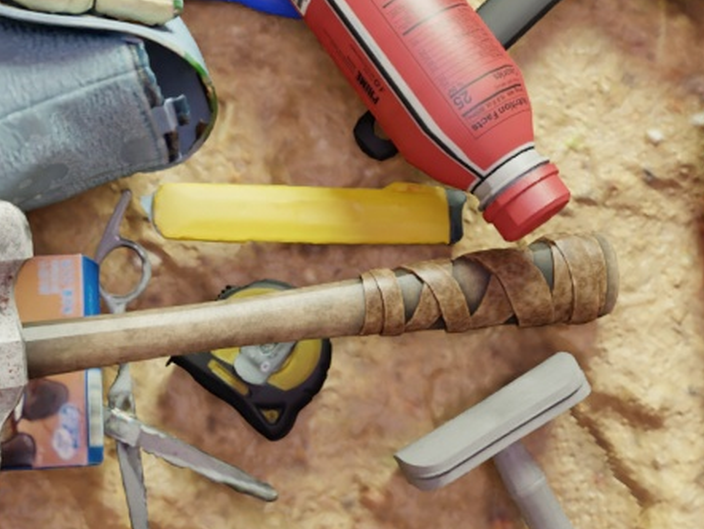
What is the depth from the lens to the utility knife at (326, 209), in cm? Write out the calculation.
Opposite edges: (147, 213), (462, 215)
Actual size across the line of sight: about 14.0 cm
Apparent size = sqrt((462 - 147)^2 + (215 - 213)^2) = 315 px
Focal length: about 1460 px
Depth = focal length * actual size / apparent size = 1460 * 14.0 / 315 = 64.9 cm
